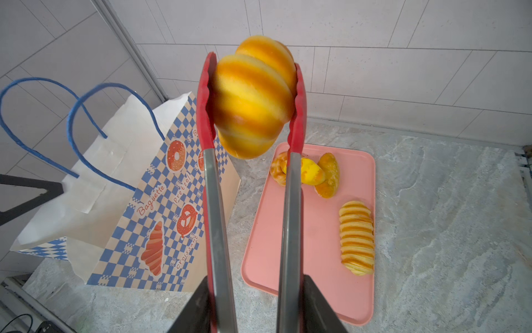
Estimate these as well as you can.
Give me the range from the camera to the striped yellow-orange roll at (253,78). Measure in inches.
4.1 inches from the camera.

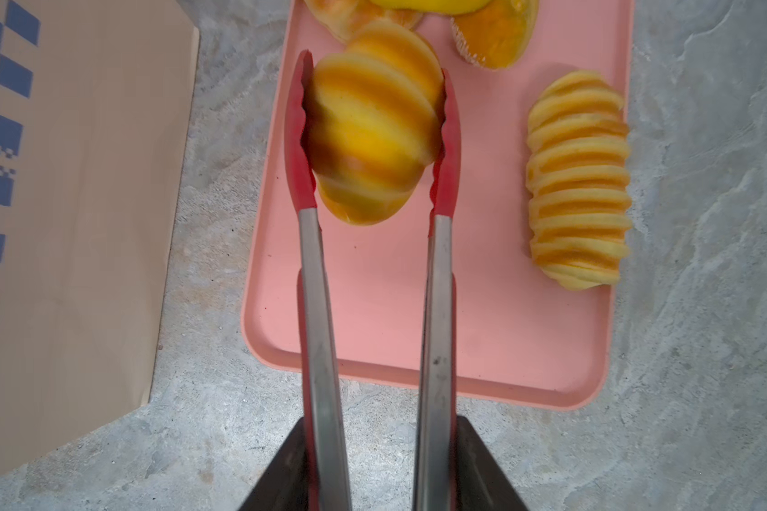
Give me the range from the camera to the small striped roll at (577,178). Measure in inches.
8.0 inches from the camera.

